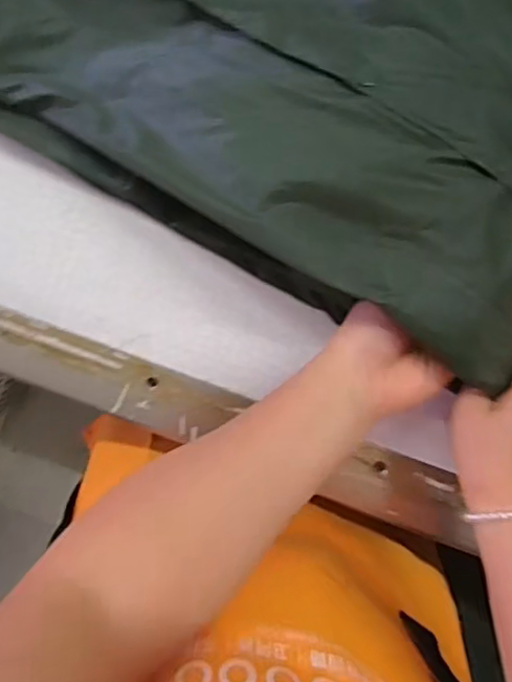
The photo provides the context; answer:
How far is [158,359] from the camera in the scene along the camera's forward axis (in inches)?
18.56

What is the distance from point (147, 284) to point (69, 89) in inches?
6.07

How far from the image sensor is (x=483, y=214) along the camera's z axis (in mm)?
352

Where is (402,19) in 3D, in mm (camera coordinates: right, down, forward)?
(88, -192, 344)

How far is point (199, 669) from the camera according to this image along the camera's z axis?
0.358 m

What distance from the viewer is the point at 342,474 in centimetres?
49.0

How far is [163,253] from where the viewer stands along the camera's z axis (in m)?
0.455

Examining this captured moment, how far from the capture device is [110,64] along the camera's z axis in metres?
0.393

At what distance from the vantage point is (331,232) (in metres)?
0.355

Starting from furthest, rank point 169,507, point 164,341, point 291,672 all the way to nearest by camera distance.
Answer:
point 164,341 → point 291,672 → point 169,507

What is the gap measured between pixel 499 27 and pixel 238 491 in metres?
0.310

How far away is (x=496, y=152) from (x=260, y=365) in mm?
221

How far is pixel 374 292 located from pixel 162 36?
8.79 inches

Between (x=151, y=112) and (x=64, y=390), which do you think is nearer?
(x=151, y=112)

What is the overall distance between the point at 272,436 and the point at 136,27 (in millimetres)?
285

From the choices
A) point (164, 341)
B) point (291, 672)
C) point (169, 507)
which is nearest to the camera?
point (169, 507)

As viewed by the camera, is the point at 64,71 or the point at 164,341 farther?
the point at 164,341

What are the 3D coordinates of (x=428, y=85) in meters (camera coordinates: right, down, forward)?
(0.099, -0.148, 0.339)

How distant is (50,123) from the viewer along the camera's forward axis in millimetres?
410

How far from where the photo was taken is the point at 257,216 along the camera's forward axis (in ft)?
1.179

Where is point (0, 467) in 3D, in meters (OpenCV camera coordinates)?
(-0.545, 0.260, 1.319)

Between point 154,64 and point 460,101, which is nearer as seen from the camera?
point 460,101

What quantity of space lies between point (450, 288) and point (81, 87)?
27.7 cm
